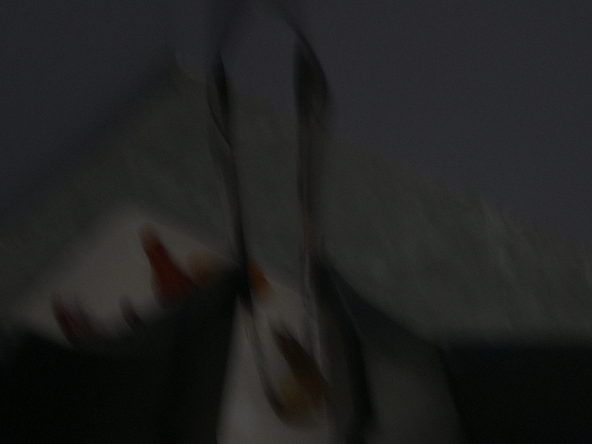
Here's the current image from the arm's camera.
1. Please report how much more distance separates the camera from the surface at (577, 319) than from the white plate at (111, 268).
66 mm
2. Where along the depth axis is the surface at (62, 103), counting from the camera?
354 mm
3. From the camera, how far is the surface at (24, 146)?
335 mm
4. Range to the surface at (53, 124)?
353 mm
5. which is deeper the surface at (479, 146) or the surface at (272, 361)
the surface at (479, 146)
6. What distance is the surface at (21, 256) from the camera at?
313 mm
